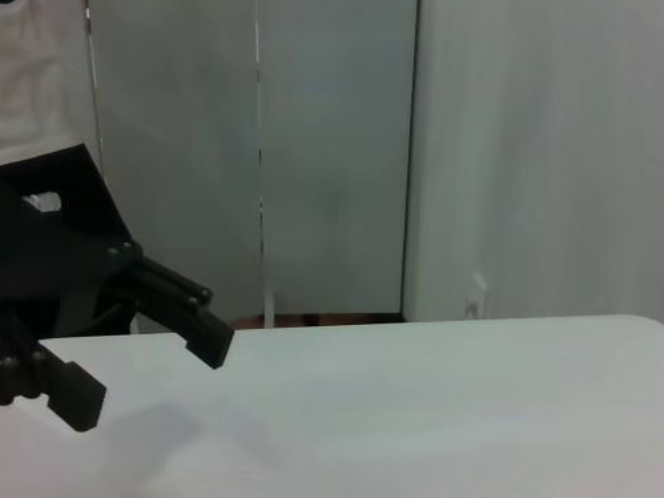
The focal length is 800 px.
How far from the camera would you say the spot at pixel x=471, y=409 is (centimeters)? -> Roughly 58.2 centimeters.
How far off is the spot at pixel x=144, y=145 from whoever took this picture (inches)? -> It's about 74.9 inches away.
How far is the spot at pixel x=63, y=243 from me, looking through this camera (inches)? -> It's about 12.8 inches away.
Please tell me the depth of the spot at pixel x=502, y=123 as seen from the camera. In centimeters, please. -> 124.2 centimeters.
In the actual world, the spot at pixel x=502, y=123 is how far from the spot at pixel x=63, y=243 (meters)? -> ~1.006 meters
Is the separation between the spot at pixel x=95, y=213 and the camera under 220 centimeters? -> Yes.
